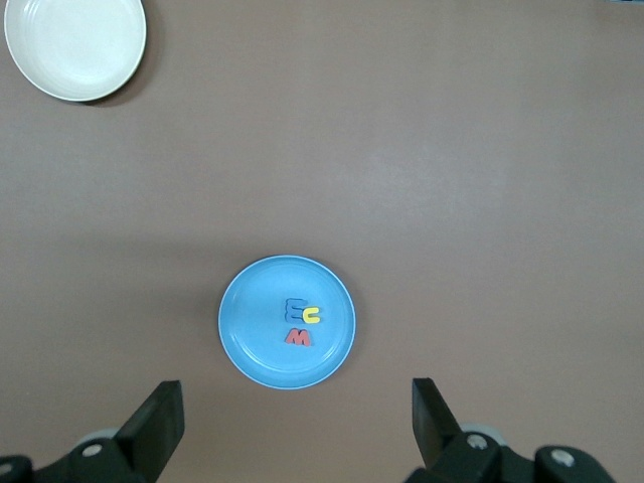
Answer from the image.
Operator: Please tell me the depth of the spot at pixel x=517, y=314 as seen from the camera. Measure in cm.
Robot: Roughly 57.3 centimetres.
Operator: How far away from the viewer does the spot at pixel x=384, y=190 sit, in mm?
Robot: I'd estimate 566 millimetres.
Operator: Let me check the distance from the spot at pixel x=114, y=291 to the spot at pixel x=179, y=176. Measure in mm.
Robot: It's about 202 millimetres.
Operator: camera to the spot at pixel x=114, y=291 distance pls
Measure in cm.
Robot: The camera is 58.7 centimetres from the spot at pixel x=114, y=291.
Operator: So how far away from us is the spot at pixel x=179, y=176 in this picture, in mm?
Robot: Close to 572 millimetres.
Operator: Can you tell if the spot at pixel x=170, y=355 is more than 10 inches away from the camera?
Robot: yes
